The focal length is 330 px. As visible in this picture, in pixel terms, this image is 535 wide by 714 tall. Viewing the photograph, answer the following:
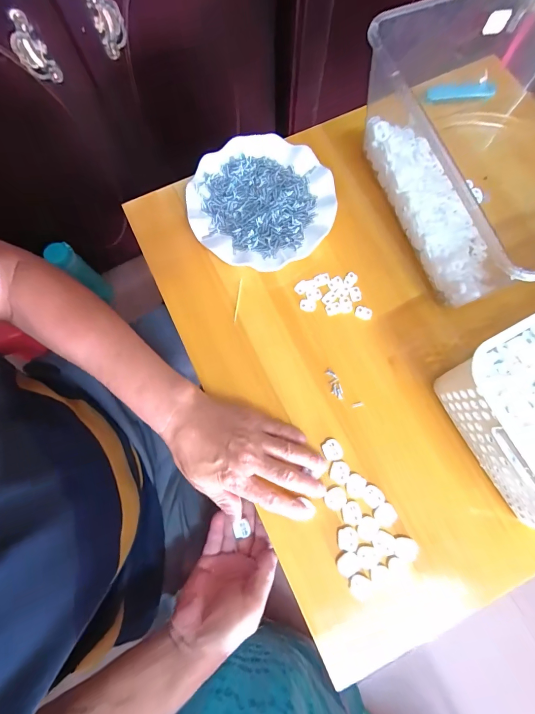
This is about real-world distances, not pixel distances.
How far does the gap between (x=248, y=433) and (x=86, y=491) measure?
155 mm

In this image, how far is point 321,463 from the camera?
0.351 metres

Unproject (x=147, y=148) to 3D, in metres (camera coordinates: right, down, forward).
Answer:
(-0.261, -0.452, 0.724)

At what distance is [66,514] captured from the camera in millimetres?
274

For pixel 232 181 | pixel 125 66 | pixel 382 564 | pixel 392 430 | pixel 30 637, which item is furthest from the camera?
pixel 125 66

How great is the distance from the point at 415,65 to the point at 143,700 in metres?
0.699

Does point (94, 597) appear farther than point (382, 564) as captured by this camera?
No

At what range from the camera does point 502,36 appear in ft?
2.026

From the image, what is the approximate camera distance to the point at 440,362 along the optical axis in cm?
39.9

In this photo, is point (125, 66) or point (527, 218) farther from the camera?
point (125, 66)

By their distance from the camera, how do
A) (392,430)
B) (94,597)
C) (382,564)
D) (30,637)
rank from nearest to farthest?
1. (30,637)
2. (94,597)
3. (382,564)
4. (392,430)

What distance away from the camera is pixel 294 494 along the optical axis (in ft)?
1.133

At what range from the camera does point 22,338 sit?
0.431m

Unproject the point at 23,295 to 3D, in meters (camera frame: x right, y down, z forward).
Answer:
(-0.229, -0.057, 0.314)

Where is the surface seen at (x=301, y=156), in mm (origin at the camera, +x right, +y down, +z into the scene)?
(44, -260, 435)

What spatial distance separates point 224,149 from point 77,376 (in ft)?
1.166

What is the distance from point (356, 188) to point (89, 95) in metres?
0.496

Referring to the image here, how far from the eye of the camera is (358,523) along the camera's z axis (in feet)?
1.153

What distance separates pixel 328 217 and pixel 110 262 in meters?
0.743

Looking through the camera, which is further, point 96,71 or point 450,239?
point 96,71

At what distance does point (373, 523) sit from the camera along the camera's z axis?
0.352 m

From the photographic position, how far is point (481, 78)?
47.6cm

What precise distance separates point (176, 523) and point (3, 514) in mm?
227
